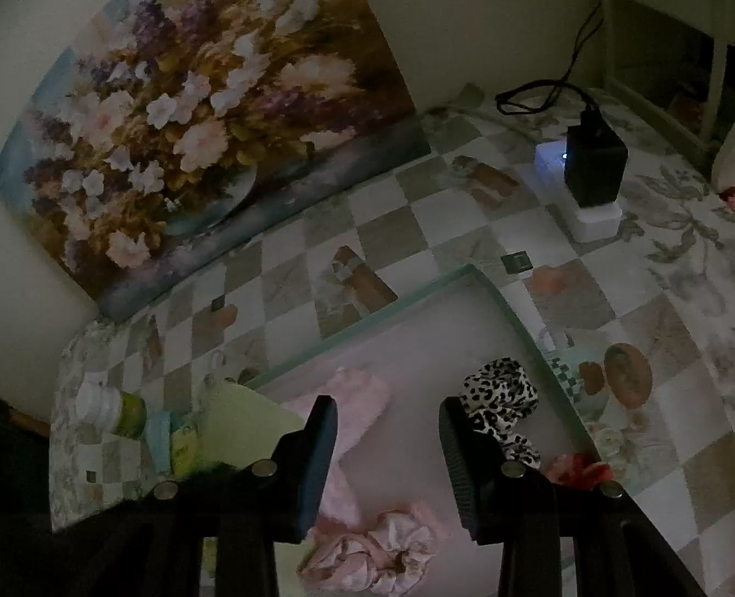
(1) Distance of pixel x=458, y=350 from the lens?
A. 40.7 cm B. 111.7 cm C. 24.6 cm D. 67.5 cm
Solution: C. 24.6 cm
(2) I'd like to know which is nearer the camera: pixel x=234, y=243 or pixel x=395, y=374.
A. pixel x=395, y=374 B. pixel x=234, y=243
Solution: A. pixel x=395, y=374
(3) Please report the distance between the lens and pixel x=547, y=467.
A. 60.7 cm B. 18.0 cm C. 111.5 cm D. 33.1 cm
Solution: B. 18.0 cm
(4) Depth to pixel x=344, y=201, please.
A. 77.7 cm B. 38.7 cm
Solution: B. 38.7 cm
(5) Tell me the distance between pixel x=344, y=201 and pixel x=458, y=350.
A. 23.0 cm B. 11.0 cm
Solution: A. 23.0 cm
(6) Check: pixel x=258, y=82 nearer than 70 cm to camera?
A. No B. Yes
Solution: B. Yes
(7) Can you tell how far pixel x=661, y=198 is from the camera?
A. 47.8 cm B. 193.1 cm C. 23.8 cm D. 96.1 cm
Solution: C. 23.8 cm
(8) Can you estimate how far pixel x=661, y=198 is from pixel x=258, y=82?
A. 44.0 cm B. 24.2 cm
Solution: A. 44.0 cm
